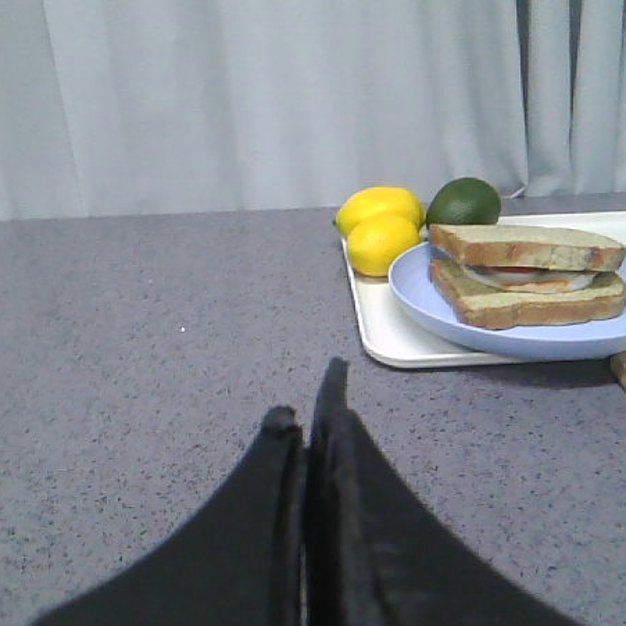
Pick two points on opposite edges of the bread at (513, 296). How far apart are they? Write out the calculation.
True span ~ 14.1 cm
Edge pixels: (439, 291), (625, 306)
Span in the image = sqrt((625 - 439)**2 + (306 - 291)**2) = 187 px
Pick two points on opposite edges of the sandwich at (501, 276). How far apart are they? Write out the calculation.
True span ~ 15.3 cm
Edge pixels: (430, 276), (619, 276)
Span in the image = 619 - 430 = 189 px
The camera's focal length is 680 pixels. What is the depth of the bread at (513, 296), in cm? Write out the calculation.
Distance from the camera = focal length * true span / span in the image = 680 * 14.1 / 187 = 51.3 cm
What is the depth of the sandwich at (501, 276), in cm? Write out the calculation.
Distance from the camera = focal length * true span / span in the image = 680 * 15.3 / 189 = 55.0 cm
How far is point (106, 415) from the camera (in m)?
0.47
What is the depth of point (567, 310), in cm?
51.6
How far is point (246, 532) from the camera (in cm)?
7.4
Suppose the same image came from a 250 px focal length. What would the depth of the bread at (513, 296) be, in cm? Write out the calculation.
Distance from the camera = focal length * true span / span in the image = 250 * 14.1 / 187 = 18.9 cm
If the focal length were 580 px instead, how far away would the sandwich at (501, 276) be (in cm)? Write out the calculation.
Distance from the camera = focal length * true span / span in the image = 580 * 15.3 / 189 = 47.0 cm
